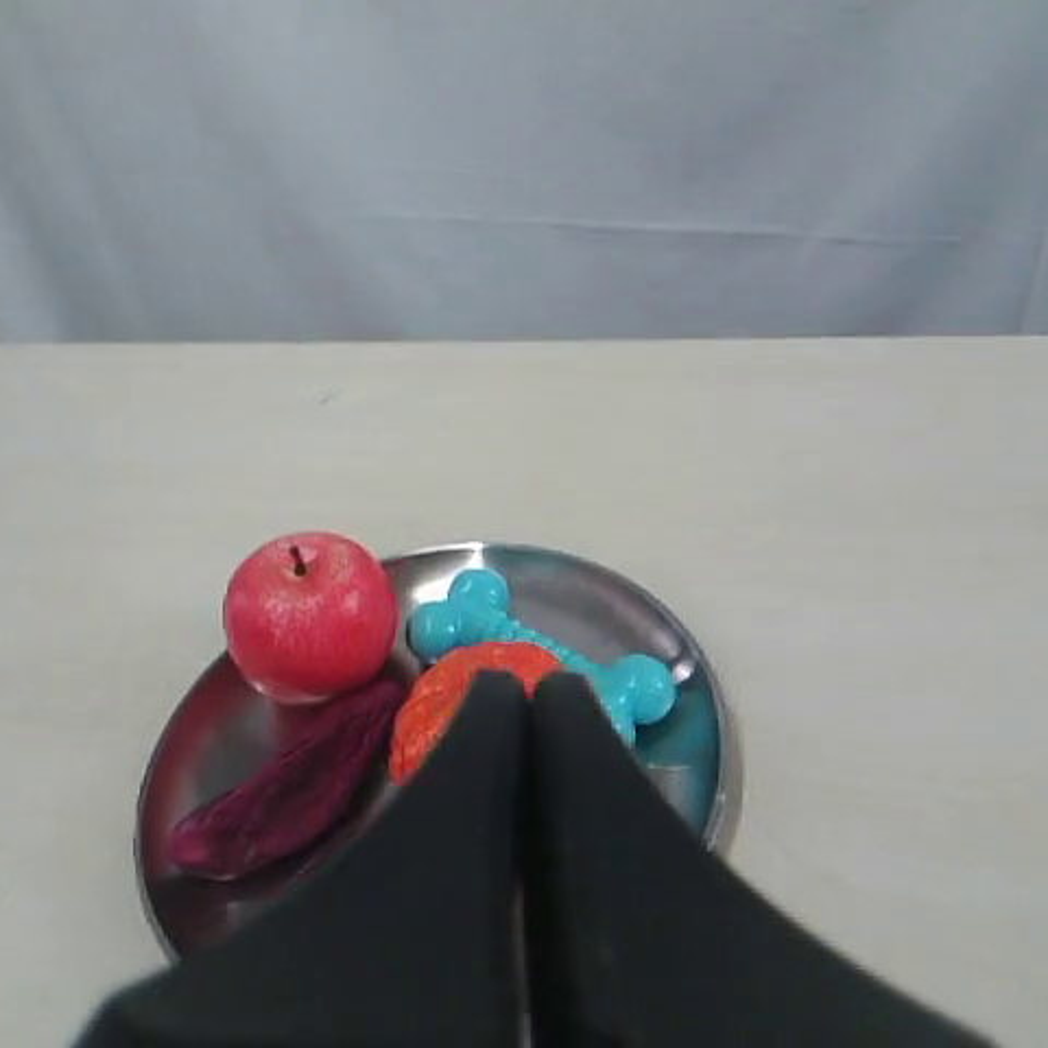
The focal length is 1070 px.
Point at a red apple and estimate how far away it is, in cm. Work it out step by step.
Location: (311, 599)
Edges: (227, 644), (392, 588)
Apparent size = √((392 − 227)² + (644 − 588)²) = 174 px
Actual size ≈ 8.0 cm
Depth = focal length × actual size ÷ apparent size = 1070 × 8.0 ÷ 174 = 49.2 cm
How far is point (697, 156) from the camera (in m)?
1.023
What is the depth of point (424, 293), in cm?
116.8
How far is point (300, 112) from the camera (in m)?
1.057
